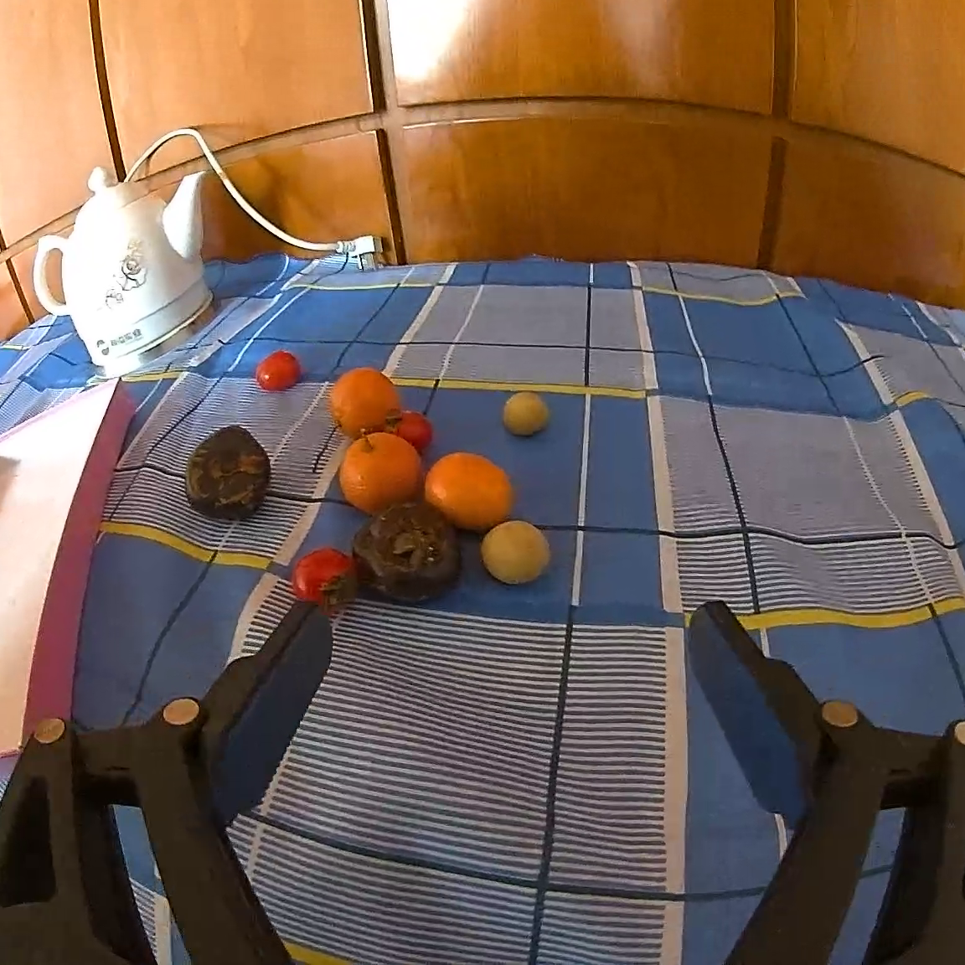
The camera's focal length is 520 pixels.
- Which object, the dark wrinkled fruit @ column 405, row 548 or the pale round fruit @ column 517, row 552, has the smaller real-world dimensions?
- the pale round fruit
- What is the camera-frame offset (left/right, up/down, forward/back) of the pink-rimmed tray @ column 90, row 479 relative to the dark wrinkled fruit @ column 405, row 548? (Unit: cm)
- left 21.1cm / up 2.3cm / forward 3.6cm
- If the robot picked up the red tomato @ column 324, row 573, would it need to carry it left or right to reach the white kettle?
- left
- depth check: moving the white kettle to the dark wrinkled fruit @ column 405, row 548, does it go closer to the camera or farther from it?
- closer
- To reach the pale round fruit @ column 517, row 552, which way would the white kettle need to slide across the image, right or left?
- right
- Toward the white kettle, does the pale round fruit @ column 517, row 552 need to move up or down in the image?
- up
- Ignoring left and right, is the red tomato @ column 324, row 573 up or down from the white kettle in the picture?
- down
